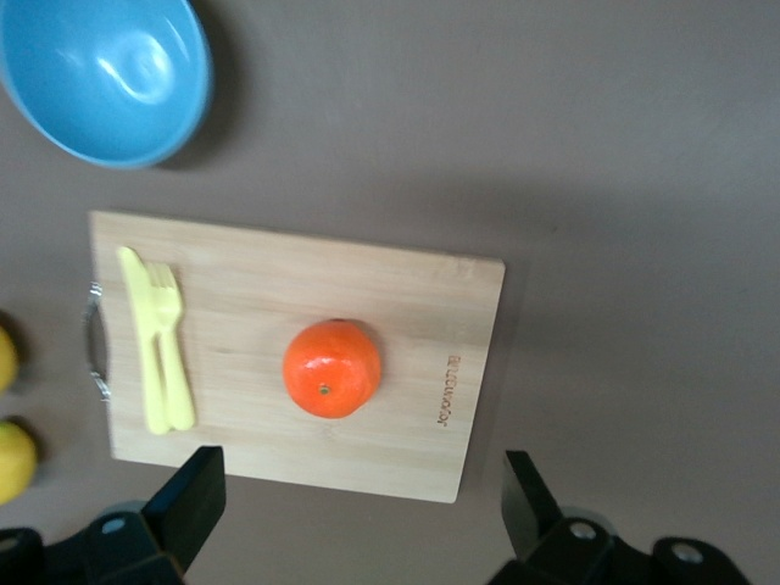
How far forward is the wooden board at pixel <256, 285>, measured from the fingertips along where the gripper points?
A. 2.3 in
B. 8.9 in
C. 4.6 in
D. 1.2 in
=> B. 8.9 in
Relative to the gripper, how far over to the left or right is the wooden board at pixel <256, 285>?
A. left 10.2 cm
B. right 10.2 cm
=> A. left 10.2 cm
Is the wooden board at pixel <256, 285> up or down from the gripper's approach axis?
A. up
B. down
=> A. up
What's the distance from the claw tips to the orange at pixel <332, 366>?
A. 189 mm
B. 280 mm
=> A. 189 mm
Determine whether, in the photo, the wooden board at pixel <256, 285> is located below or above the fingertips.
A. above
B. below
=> A. above
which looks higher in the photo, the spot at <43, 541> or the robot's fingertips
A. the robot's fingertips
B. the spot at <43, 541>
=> A. the robot's fingertips
